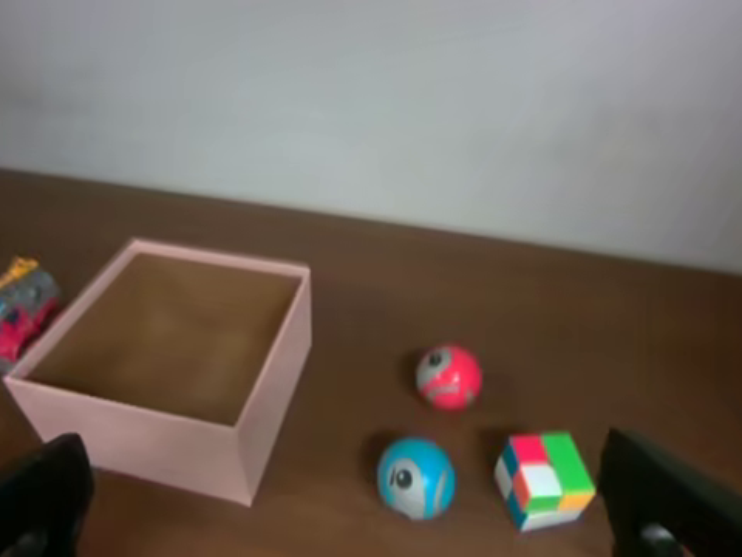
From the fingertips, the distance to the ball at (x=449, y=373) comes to 14.6 inches.
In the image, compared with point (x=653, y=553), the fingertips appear higher.
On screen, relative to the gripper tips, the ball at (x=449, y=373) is higher.
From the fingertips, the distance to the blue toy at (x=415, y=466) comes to 11.8 inches.
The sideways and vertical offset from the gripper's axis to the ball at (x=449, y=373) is 4.0 inches right and 7.6 inches down.
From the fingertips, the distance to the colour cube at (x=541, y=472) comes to 13.4 inches.
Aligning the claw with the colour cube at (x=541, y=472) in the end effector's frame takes 6.1 inches right and 8.6 inches down.
